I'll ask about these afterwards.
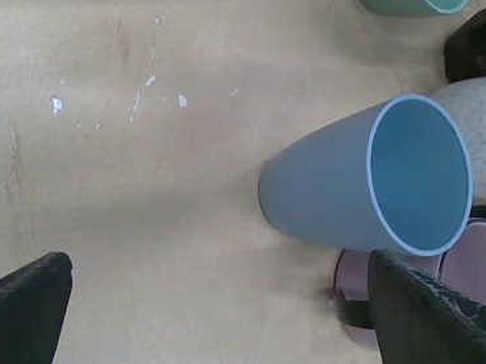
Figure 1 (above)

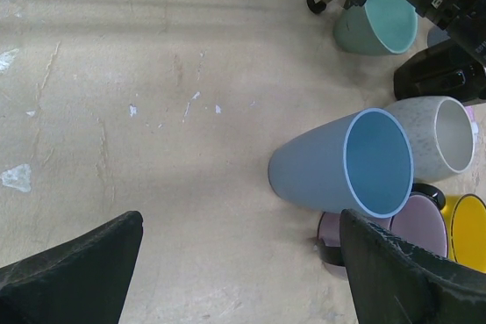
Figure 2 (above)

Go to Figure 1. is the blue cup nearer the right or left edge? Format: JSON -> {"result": "right"}
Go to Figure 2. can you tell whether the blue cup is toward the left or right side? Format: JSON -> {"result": "right"}
